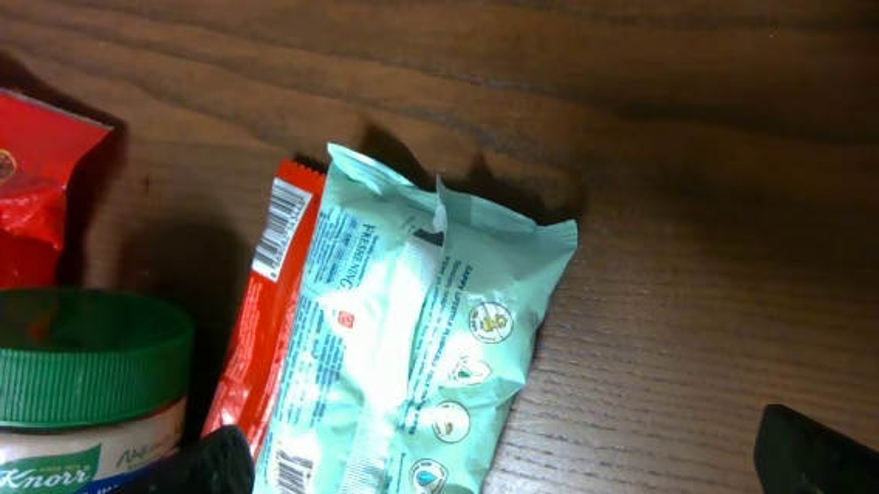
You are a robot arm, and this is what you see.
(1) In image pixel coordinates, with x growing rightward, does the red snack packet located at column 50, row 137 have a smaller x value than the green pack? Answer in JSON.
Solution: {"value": "yes"}
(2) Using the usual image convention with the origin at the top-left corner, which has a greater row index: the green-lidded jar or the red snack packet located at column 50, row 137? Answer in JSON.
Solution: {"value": "the green-lidded jar"}
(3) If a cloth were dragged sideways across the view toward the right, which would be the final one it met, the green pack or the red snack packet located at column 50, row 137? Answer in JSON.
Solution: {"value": "the green pack"}
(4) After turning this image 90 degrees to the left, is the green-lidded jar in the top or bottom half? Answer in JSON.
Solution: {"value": "bottom"}
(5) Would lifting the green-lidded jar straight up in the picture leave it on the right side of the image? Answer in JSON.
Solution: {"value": "no"}
